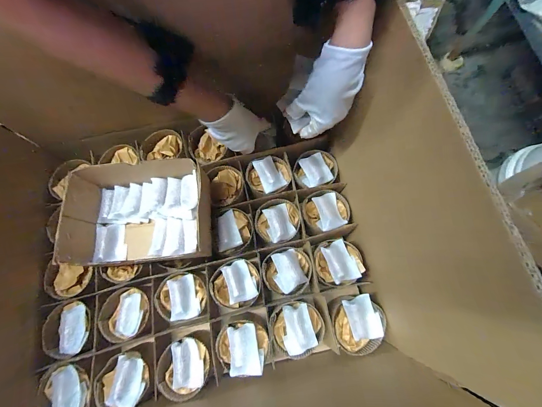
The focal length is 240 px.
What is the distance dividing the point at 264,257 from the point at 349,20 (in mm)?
356

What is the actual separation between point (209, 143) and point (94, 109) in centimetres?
22.8

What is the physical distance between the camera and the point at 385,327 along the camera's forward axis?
40.3 cm

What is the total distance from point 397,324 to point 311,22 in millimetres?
449

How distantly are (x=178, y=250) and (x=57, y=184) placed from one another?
11.90 inches

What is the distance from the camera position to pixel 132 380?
1.303 feet

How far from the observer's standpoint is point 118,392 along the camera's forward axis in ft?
1.264

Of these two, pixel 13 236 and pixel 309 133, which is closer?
pixel 309 133

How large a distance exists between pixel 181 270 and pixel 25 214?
0.311 meters

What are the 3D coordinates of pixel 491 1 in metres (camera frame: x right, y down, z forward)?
(0.960, -0.879, 1.064)

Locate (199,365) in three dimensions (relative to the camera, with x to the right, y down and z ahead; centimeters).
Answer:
(-11.7, 26.4, 40.0)

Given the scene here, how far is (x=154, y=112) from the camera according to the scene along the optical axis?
511 millimetres

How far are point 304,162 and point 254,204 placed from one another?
0.441 ft

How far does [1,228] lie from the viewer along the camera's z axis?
0.411m

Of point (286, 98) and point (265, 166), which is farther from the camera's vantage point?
point (265, 166)

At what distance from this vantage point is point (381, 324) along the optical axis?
40.3 centimetres

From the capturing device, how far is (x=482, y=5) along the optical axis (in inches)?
43.20

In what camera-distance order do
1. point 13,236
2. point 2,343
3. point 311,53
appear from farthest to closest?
point 13,236, point 2,343, point 311,53

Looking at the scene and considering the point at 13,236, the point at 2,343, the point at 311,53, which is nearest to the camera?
the point at 311,53

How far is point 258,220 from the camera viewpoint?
463 millimetres

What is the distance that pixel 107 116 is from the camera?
498 mm

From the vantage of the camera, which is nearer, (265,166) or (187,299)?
(187,299)

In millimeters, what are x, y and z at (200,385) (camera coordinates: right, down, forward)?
(-113, 290, 389)
